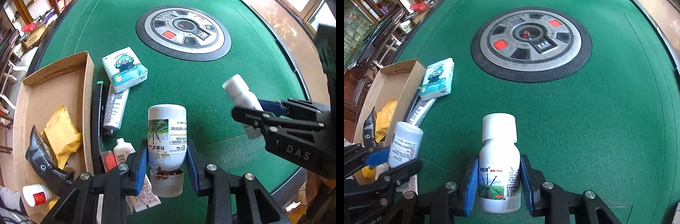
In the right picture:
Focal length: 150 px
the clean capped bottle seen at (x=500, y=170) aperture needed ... 3.1 centimeters
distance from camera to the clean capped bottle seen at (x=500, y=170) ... 9.7 centimeters
